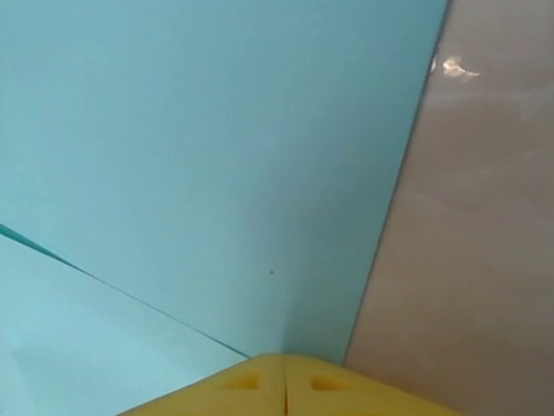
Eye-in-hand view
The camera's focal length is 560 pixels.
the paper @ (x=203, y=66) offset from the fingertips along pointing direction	1.4 cm
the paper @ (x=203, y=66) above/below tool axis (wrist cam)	up: 5.0 cm
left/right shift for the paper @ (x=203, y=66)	left: 1.3 cm
